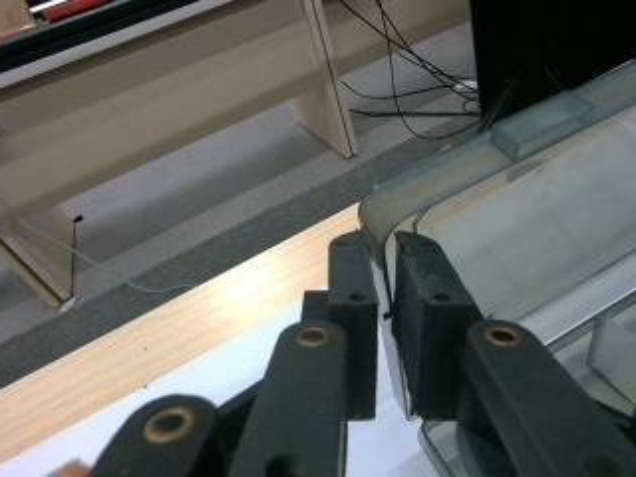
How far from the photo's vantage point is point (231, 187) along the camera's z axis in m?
1.908

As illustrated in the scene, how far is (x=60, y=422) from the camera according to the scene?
12.58 inches

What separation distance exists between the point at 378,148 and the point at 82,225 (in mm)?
1376

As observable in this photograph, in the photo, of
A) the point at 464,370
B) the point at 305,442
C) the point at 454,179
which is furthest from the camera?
the point at 454,179

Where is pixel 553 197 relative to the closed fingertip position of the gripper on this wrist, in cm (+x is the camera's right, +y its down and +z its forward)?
(7.0, -2.3, 4.0)

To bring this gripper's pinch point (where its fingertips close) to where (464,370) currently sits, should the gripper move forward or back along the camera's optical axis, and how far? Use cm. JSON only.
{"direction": "back", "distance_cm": 4.0}

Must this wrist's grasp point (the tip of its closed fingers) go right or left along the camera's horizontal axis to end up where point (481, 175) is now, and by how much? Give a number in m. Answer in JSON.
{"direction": "right", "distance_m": 0.022}

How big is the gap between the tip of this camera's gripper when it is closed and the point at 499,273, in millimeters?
80

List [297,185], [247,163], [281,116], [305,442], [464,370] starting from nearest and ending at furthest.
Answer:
[305,442]
[464,370]
[297,185]
[247,163]
[281,116]

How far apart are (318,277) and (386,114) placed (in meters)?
1.812

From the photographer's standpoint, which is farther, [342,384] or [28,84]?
[28,84]

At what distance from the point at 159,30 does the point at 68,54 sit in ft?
0.842

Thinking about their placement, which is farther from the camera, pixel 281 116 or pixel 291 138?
pixel 281 116

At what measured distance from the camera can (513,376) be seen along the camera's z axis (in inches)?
2.30

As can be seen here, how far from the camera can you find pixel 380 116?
2.027 meters

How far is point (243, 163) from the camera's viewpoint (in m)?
2.042

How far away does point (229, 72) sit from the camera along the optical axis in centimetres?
143.6

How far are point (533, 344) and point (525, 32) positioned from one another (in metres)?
1.362

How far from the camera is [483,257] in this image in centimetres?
15.9

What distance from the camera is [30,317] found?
1584 mm

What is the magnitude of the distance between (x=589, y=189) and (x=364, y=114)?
201.2cm

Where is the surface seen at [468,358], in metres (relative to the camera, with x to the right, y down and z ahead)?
(0.025, 0.020, 0.069)

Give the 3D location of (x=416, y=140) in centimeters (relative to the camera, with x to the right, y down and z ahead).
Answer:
(41.3, -41.0, 177.7)

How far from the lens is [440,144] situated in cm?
170.0

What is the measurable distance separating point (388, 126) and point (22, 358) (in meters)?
1.617

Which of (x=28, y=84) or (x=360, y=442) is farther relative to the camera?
(x=28, y=84)

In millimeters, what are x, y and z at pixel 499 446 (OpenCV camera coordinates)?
(28, 32, 65)
